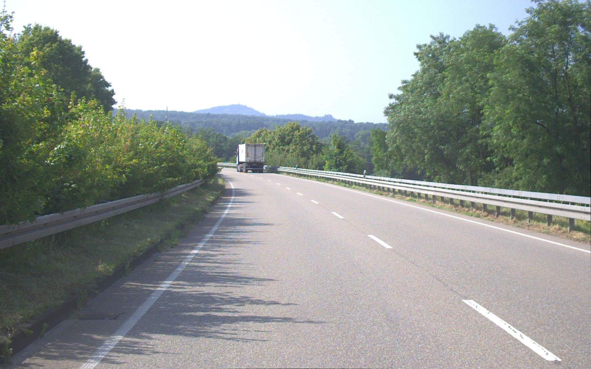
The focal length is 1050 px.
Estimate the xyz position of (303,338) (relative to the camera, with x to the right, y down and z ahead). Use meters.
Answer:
(0.09, 1.45, 9.78)

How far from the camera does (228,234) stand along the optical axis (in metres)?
24.0

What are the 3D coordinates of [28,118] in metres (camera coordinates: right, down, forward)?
(-2.98, -0.69, 11.83)

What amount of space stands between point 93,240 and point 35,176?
5.82m

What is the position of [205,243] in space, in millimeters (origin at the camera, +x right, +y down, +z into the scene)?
(-1803, 1262, 21525)

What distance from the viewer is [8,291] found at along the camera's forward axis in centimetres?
1076

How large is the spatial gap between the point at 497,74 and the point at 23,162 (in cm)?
6228

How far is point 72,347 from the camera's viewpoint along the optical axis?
909cm

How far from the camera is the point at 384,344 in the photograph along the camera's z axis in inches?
371

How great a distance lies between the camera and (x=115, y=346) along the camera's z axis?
30.0ft

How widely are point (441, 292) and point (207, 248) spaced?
7280mm

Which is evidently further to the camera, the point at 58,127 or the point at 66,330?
the point at 58,127

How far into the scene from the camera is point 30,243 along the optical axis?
12.8 meters

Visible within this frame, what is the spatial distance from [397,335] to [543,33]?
67493mm

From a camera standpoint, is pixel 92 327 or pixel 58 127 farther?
pixel 58 127

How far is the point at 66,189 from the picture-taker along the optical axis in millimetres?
14416

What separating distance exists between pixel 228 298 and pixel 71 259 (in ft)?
9.61

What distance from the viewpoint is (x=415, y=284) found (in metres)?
14.3

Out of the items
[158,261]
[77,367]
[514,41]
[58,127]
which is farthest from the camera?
[514,41]

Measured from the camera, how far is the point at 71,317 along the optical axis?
10432 millimetres

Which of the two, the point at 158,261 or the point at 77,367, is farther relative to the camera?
the point at 158,261

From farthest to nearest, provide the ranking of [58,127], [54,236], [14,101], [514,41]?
[514,41] > [58,127] > [54,236] > [14,101]

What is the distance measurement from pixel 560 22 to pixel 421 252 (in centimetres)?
5735
